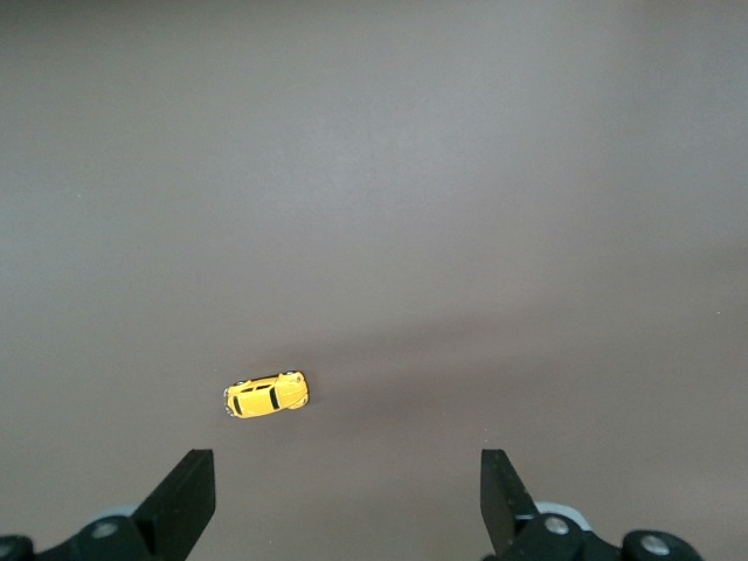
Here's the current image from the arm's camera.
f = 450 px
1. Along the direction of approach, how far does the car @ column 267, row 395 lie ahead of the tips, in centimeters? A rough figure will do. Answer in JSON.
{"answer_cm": 41}
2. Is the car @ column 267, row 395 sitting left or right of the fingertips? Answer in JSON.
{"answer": "left"}
